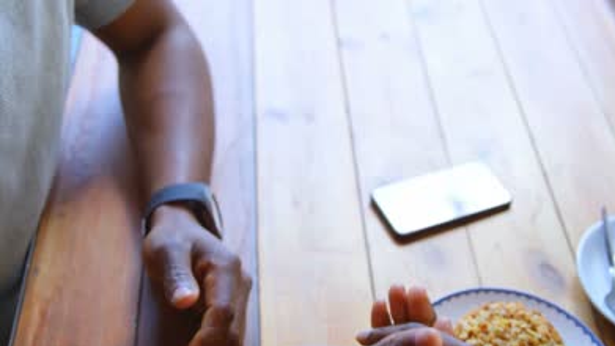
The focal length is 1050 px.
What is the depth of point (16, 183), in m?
0.899
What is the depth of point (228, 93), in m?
1.110
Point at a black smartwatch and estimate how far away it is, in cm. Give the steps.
Location: (191, 202)
Endpoints: (148, 202), (219, 209)
Span in pixels = sqrt((219 - 148)**2 + (209 - 202)**2) = 71 px
True span ~ 6.4 cm
Distance = focal length * true span / span in pixels = 1050 * 6.4 / 71 = 94.6 cm
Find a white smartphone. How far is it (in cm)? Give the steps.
Location: (441, 198)
Endpoints: (379, 211), (504, 187)
Span in pixels = sqrt((504 - 379)**2 + (211 - 187)**2) = 127 px
True span ~ 12.1 cm
Distance = focal length * true span / span in pixels = 1050 * 12.1 / 127 = 100.0 cm
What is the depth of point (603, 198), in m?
1.017
